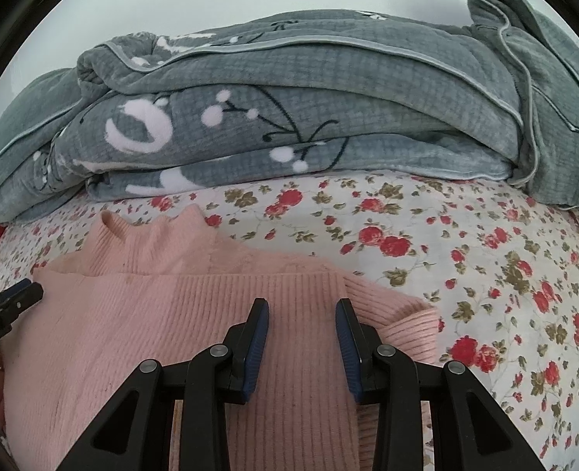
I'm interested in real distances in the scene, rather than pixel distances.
Please determine how far apart point x=300, y=317 and point x=281, y=313 are.
0.010 m.
i need the depth for point x=180, y=312
0.121 m.
Between point x=436, y=261 and point x=180, y=312, what's the distance?
0.170 m.
Which of point x=436, y=261 and point x=281, y=313 is at the front, depth-wise?
Point x=281, y=313.
